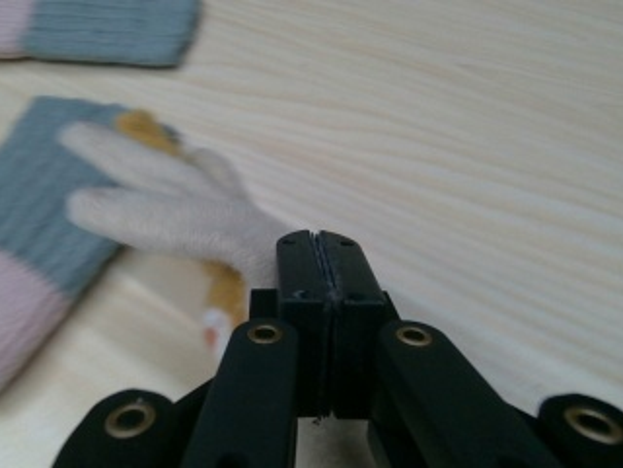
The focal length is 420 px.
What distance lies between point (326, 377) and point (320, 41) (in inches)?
8.81

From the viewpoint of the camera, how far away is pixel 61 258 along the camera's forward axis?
0.559 feet

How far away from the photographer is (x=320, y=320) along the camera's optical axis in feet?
0.274

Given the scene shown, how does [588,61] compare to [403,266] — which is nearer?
[403,266]

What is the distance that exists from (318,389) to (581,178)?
0.591ft

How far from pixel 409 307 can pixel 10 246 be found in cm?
17.2

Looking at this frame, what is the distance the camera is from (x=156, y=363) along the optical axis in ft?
0.538

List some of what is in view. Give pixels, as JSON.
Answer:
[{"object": "glove", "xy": [160, 209]}]

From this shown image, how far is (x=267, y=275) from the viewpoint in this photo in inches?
5.74

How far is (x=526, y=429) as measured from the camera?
5.5cm

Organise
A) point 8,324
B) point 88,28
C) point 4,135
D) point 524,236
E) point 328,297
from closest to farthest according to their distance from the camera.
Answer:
1. point 328,297
2. point 8,324
3. point 524,236
4. point 4,135
5. point 88,28

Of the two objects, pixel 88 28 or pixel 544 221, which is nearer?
pixel 544 221

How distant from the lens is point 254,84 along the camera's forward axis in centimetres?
24.0

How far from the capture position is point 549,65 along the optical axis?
0.243 metres

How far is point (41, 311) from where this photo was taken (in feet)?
0.520

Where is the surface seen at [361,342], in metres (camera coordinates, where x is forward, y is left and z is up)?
(0.083, -0.009, -0.021)

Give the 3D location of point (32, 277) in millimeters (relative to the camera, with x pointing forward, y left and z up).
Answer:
(164, 115, -18)

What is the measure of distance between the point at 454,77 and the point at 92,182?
19.8 cm
